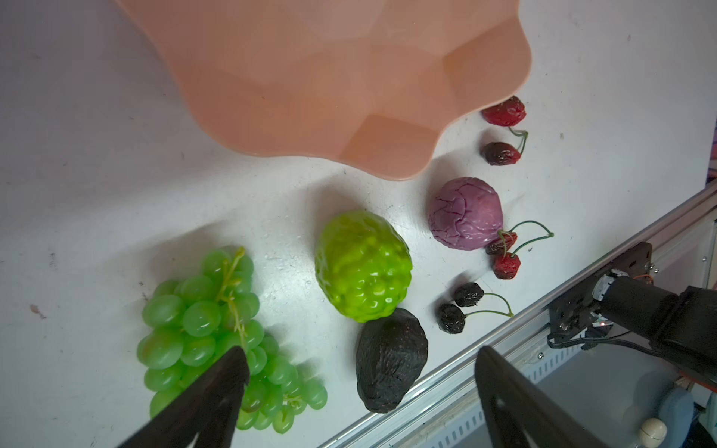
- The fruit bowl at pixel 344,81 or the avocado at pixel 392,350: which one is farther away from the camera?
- The avocado
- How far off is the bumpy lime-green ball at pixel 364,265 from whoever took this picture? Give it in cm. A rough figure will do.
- 16 cm
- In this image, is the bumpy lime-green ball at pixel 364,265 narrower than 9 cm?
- Yep
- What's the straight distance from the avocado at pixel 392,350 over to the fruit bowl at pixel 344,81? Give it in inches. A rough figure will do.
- 8 in
